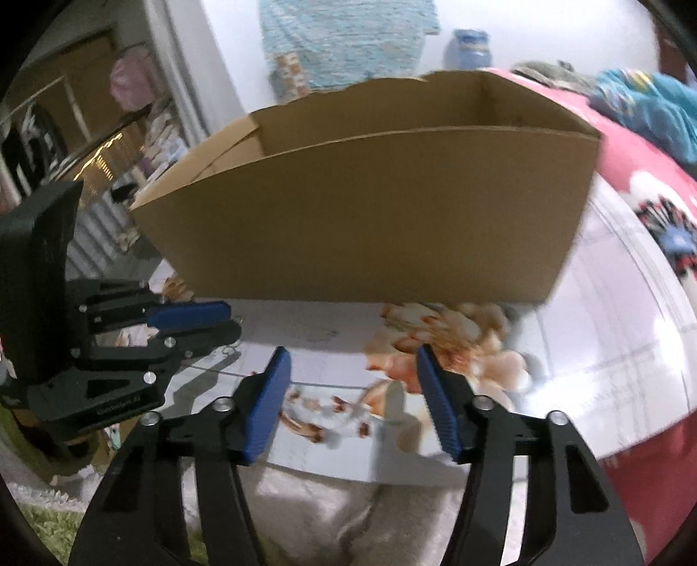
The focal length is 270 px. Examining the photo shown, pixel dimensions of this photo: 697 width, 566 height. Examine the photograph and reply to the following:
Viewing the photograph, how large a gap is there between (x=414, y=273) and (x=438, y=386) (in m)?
0.074

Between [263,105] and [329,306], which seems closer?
[329,306]

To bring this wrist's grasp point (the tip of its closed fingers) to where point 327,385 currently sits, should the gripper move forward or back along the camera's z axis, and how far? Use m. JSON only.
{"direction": "forward", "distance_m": 0.020}

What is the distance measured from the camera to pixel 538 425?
0.207ft

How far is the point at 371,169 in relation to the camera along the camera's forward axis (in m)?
0.098

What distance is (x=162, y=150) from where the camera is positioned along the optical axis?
1.311 metres

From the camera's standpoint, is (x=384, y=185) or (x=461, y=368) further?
(x=461, y=368)

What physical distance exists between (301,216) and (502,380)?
0.448 feet

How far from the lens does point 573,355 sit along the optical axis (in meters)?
0.115

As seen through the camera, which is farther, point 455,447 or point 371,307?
point 371,307

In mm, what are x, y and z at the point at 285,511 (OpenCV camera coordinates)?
(-39, 124, 104)

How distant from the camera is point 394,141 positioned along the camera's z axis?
86 millimetres

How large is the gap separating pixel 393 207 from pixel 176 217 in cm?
13.7

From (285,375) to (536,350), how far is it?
13.7 centimetres

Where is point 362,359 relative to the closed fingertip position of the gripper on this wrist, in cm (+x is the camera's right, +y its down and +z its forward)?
(0.3, 0.7, 2.6)

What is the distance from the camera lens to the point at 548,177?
0.081 m

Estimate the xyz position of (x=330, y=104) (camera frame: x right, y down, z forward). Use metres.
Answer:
(-0.030, -0.212, 0.258)

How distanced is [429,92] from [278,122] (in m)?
0.186

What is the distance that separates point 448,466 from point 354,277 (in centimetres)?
11.9

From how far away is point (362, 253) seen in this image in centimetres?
14.1

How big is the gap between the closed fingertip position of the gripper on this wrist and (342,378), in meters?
0.029

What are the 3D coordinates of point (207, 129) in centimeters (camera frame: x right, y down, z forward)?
(-105.0, -110.7, 143.4)

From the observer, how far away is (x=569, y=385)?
0.106 metres

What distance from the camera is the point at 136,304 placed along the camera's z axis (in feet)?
0.430

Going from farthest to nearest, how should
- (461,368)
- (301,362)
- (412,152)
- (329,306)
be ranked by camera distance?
(329,306)
(301,362)
(461,368)
(412,152)

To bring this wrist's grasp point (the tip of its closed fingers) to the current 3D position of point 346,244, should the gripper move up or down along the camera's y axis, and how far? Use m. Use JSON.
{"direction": "up", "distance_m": 0.058}

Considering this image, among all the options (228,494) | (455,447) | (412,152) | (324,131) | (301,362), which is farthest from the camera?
(324,131)
